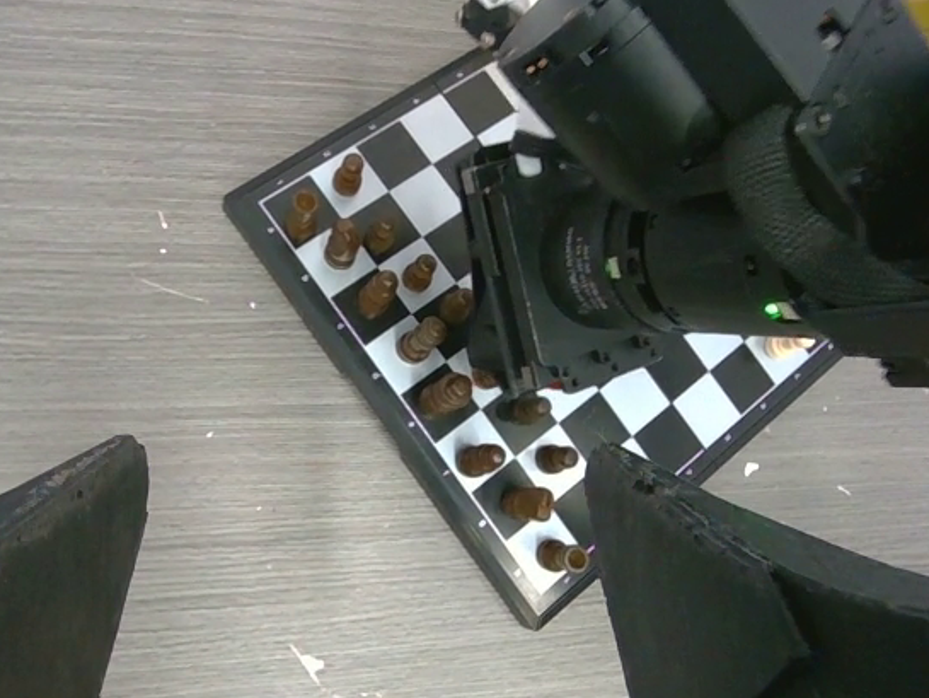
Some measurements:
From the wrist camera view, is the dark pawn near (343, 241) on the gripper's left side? yes
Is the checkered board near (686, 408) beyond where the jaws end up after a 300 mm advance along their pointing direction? no
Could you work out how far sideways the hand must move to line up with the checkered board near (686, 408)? 179 mm right, approximately.
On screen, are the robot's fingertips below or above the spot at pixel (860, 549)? The robot's fingertips appear above the spot at pixel (860, 549) in the picture.
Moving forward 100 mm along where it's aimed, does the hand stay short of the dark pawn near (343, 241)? yes
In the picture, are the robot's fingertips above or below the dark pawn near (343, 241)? The robot's fingertips appear below the dark pawn near (343, 241) in the picture.
